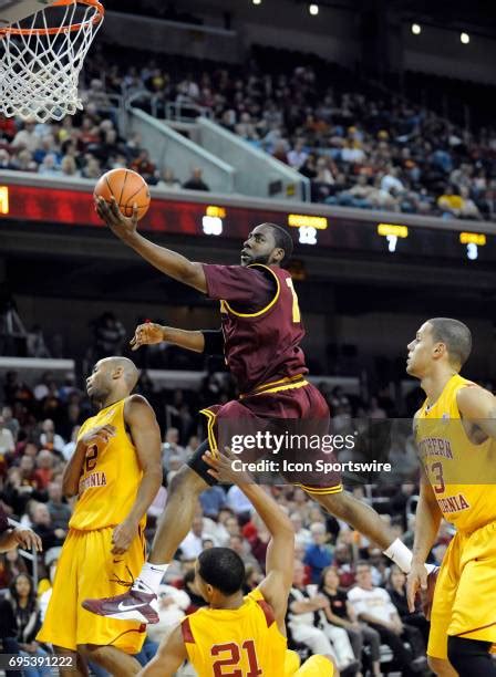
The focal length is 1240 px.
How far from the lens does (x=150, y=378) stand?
18.5 meters

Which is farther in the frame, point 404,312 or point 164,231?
point 404,312

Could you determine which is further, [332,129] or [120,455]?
[332,129]

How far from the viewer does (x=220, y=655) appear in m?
5.25

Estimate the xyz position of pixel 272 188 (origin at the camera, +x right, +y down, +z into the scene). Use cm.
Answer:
(40, -240, 1983)

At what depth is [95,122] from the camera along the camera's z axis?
1956 centimetres

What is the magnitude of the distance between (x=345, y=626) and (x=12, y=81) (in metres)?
6.06

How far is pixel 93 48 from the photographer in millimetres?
23328

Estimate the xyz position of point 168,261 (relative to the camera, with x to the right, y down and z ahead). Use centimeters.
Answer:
(-40, -39, 621)

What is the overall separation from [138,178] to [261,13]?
2252cm

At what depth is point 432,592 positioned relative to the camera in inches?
253

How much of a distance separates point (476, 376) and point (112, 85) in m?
9.87

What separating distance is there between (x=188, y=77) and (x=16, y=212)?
8423mm

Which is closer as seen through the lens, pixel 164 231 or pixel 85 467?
pixel 85 467

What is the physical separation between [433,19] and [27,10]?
78.5ft

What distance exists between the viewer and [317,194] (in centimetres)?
1981

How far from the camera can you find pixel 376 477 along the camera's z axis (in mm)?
7262

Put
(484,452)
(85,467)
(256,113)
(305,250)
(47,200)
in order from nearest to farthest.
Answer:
(484,452), (85,467), (47,200), (305,250), (256,113)

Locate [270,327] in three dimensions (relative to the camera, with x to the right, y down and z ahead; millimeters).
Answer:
(123, -57, 6715)

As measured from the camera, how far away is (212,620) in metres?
5.26

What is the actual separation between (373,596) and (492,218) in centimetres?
1150

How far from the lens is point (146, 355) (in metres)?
19.7

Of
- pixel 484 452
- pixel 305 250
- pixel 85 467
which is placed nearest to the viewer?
pixel 484 452
